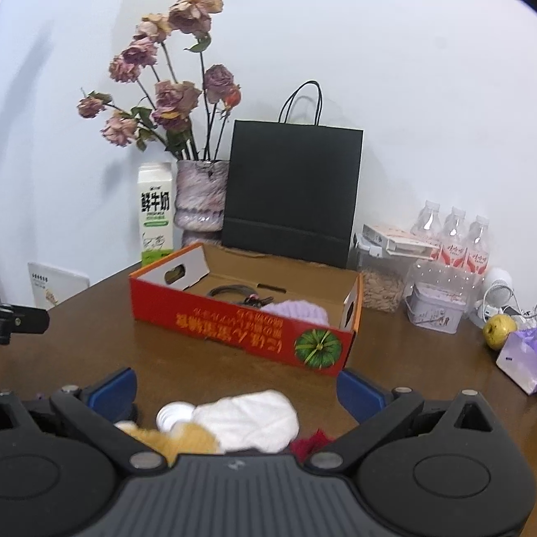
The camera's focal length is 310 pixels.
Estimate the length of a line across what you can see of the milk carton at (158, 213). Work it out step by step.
True size ≈ 6.9 cm
Opposite edges: (139, 214), (173, 213)
Apparent size = √((173 − 139)² + (214 − 213)²) = 34 px
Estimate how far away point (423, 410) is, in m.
0.077
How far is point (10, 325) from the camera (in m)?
0.151
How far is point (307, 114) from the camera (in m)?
0.545
